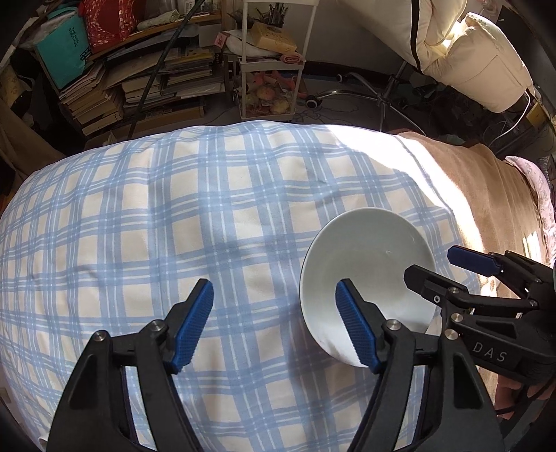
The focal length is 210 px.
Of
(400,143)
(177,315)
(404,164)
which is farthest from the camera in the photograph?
(400,143)

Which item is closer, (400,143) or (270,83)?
(400,143)

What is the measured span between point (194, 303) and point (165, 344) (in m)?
0.03

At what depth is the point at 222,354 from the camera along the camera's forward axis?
14.1 cm

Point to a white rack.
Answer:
(271, 70)

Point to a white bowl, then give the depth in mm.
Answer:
(365, 268), 152 mm

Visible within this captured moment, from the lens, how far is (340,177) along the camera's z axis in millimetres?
213

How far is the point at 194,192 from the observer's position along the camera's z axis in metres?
0.19

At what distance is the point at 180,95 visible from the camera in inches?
25.61

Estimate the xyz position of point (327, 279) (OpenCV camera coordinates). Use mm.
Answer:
(36, 36, 141)

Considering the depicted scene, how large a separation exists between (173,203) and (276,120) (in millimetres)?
667

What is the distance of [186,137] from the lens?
0.22 meters

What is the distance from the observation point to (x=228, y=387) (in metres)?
0.13

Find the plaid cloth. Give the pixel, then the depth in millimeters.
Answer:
(174, 226), 175 millimeters

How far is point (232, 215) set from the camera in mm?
180

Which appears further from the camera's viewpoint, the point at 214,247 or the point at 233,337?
the point at 214,247

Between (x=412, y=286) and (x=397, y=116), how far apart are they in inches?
39.62

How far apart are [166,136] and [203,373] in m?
0.26

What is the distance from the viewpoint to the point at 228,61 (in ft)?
1.90

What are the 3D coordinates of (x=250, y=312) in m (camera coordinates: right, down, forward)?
(-0.019, 0.065, 0.154)
